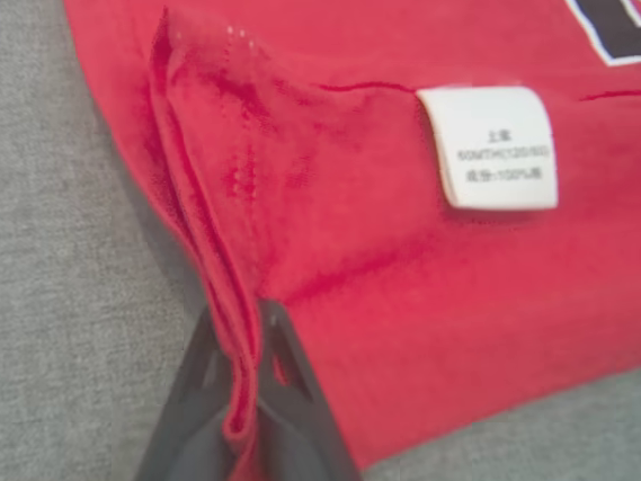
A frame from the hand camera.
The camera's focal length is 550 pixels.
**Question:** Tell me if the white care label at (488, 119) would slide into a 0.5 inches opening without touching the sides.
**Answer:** nope

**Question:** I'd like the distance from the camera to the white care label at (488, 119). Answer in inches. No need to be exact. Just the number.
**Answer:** 5

